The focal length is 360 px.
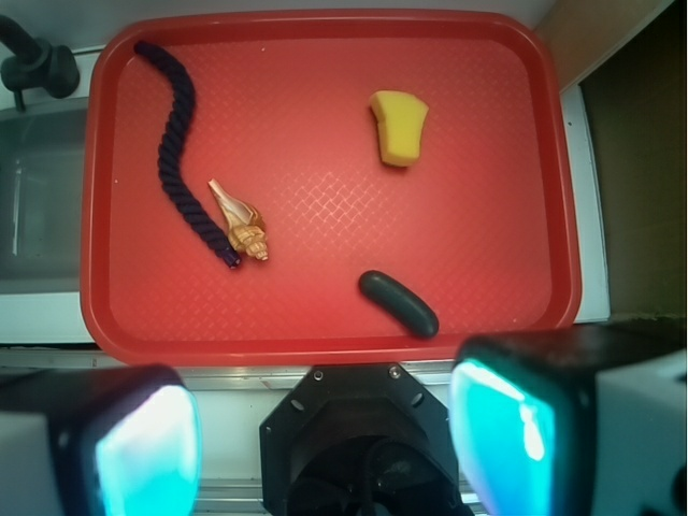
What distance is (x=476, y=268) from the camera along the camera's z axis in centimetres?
29.2

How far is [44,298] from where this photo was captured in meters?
0.294

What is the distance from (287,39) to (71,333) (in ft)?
1.042

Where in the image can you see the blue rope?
(170, 151)

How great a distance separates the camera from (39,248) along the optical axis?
0.298 m

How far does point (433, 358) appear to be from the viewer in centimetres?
27.2

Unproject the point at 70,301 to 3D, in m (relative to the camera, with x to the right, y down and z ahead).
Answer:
(-0.221, 0.033, 0.293)

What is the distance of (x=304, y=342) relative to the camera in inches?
11.01

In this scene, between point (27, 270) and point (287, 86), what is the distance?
0.281m

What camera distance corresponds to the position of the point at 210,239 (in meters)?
0.284

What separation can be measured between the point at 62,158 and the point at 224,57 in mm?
172

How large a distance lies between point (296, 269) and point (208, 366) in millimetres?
102

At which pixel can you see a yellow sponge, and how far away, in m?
(399,129), 0.276 m

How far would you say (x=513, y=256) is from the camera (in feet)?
0.963

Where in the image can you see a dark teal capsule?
[399,303]

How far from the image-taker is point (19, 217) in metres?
0.300

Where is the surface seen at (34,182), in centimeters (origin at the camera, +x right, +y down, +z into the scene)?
(-26.6, -7.4, 30.2)
